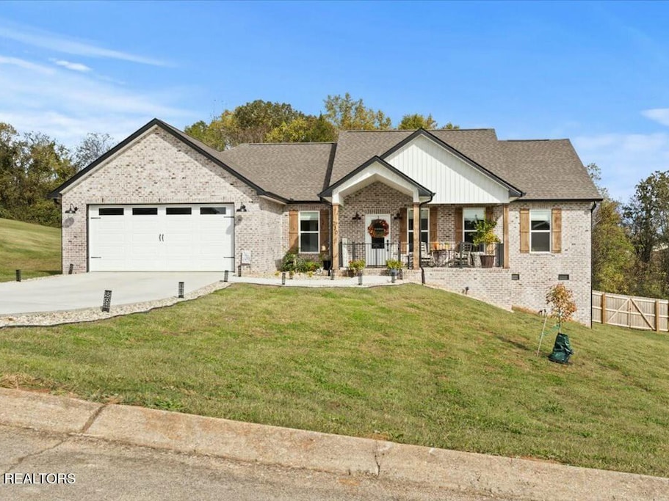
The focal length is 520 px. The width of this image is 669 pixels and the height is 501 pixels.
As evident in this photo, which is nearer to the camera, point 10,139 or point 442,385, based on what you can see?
point 442,385

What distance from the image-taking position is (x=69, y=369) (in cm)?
648

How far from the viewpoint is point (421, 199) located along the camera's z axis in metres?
19.9

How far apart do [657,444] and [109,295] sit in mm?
9584

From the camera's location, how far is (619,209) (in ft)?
163

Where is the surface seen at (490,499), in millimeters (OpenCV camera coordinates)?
(1313, 2104, 4357)

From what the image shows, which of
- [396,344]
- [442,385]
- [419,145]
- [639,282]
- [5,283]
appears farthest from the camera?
[639,282]

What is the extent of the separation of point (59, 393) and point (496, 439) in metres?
4.78

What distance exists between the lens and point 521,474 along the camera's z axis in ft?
15.4

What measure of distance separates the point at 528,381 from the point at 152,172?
16360mm

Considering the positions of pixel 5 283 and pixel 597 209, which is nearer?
pixel 5 283

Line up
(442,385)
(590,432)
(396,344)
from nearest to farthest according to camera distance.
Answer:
(590,432) → (442,385) → (396,344)

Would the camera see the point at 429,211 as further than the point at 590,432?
Yes

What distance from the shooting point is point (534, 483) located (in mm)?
4601

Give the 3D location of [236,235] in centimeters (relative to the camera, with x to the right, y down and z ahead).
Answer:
(-374, -56, 2002)

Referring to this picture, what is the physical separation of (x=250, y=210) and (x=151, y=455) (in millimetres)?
15575

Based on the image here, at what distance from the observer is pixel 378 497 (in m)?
4.27

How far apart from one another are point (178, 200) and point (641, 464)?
706 inches

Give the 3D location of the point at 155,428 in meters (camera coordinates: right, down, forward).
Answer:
(-1.78, 1.76, 5.20)

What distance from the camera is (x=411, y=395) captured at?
277 inches

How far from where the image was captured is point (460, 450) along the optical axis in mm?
5155

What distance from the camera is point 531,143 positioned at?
25.4 m

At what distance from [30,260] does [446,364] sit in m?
26.9
